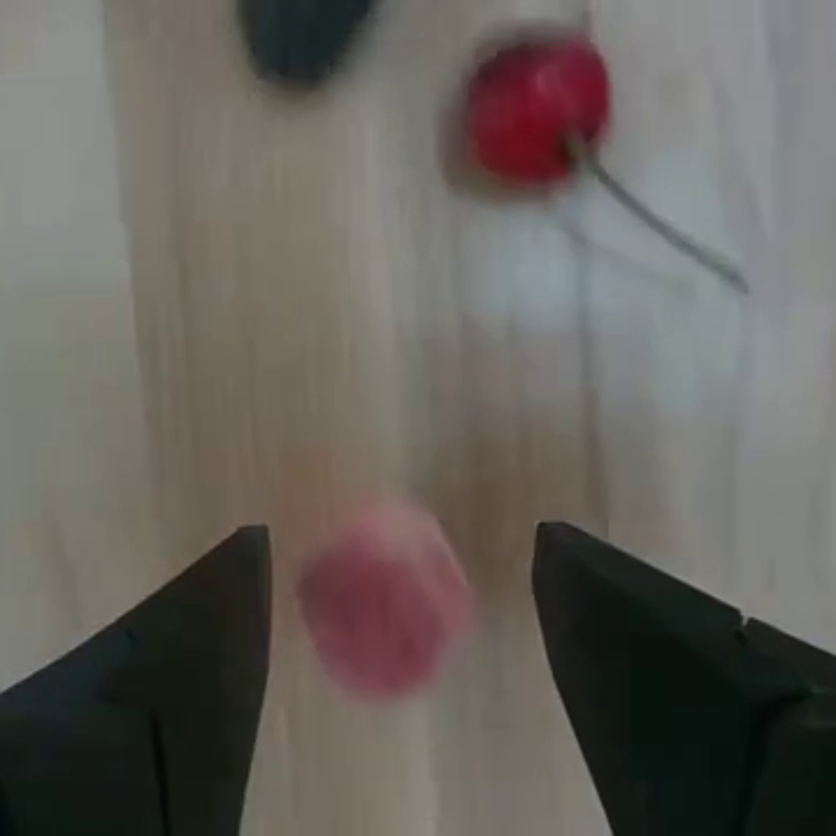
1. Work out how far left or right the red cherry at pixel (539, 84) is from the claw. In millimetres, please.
Right 20 millimetres
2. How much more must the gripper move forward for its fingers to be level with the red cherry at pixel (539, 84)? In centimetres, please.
About 2.4 centimetres
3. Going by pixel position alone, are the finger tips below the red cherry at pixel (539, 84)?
Yes
